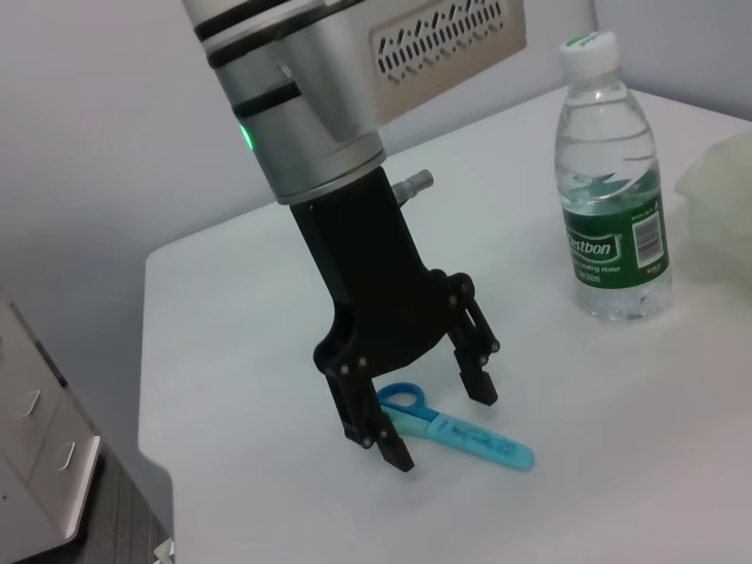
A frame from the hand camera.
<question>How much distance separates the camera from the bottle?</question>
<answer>16.4 inches</answer>
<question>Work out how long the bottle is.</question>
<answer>7.0 inches</answer>
